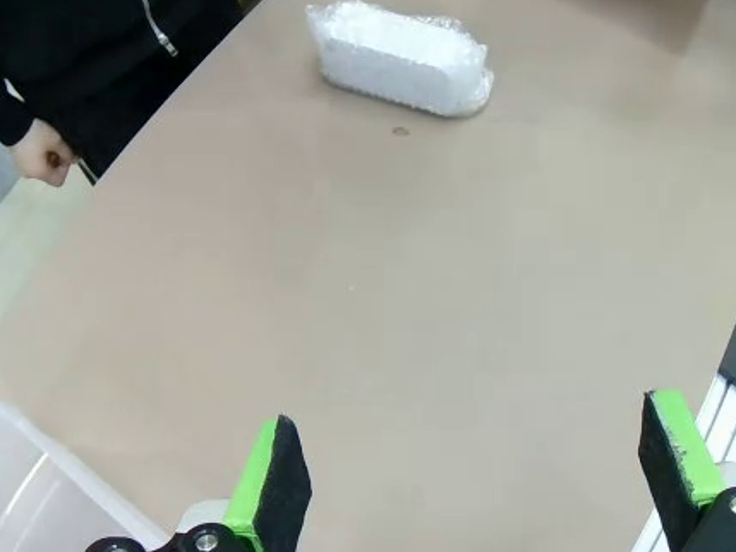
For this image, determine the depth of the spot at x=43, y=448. 0.40 m
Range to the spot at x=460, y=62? 0.51 m
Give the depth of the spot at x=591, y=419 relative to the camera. 0.47 m
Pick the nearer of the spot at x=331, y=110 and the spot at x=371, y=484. The spot at x=371, y=484
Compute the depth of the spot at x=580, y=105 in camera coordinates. 0.57 m
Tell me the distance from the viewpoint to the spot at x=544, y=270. 0.52 m
